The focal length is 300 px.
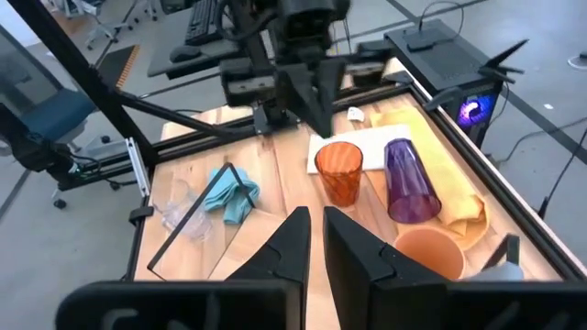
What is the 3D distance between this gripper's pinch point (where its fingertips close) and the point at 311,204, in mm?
524

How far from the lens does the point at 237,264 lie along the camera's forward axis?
0.53m

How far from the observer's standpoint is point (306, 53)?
1.021 ft

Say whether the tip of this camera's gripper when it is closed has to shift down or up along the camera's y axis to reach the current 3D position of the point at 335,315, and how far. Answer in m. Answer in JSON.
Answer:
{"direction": "down", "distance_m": 0.202}

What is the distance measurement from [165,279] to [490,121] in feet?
4.23

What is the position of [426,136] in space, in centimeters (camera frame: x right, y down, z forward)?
(30.6, -7.0, 66.3)

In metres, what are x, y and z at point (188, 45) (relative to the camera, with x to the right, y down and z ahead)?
(-0.385, -0.463, 1.126)

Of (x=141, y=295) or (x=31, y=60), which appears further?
(x=31, y=60)

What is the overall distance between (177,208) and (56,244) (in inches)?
72.68

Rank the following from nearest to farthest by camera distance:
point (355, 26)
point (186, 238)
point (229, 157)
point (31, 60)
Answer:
point (186, 238), point (229, 157), point (31, 60), point (355, 26)

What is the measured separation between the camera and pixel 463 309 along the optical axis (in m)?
0.04

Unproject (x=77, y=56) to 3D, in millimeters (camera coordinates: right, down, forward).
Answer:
(-427, -223, 594)

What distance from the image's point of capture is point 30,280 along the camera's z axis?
1.71 m

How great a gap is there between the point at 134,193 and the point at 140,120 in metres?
0.73

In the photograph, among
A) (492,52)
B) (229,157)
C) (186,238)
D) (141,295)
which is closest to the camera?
(141,295)

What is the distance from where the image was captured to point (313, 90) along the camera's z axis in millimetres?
299

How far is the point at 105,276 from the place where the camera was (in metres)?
1.62

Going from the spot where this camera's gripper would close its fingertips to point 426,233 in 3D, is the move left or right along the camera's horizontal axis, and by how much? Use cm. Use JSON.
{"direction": "right", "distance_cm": 15.5}

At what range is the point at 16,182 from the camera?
95.36 inches

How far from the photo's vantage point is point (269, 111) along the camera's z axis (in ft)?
2.59

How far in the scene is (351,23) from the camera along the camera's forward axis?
308.3 centimetres

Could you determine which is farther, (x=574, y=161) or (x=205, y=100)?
(x=205, y=100)

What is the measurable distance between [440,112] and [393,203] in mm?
325

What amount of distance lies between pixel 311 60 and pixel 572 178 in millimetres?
1792

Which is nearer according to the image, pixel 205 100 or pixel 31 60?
pixel 31 60

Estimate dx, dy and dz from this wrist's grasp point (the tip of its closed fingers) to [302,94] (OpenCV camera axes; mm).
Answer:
(2, -89, 183)

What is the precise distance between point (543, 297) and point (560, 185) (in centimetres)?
191.0
